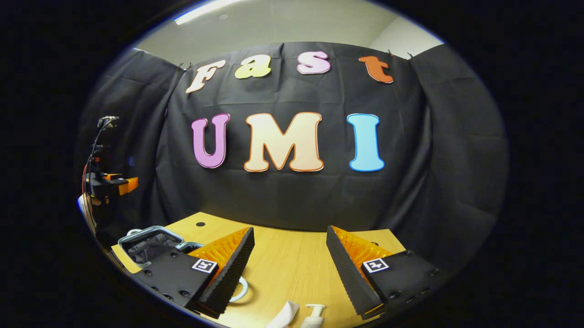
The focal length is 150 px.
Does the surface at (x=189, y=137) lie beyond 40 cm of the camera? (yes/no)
yes
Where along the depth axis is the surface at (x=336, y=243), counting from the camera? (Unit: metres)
Roughly 0.11 m from the viewpoint.
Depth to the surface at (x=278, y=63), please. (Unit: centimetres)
65 cm, roughly.
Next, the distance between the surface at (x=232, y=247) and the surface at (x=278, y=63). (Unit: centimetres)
About 96 cm apart.
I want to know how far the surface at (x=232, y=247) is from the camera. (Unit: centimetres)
10 cm, roughly.
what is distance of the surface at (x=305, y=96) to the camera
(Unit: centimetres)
Approximately 65 cm.
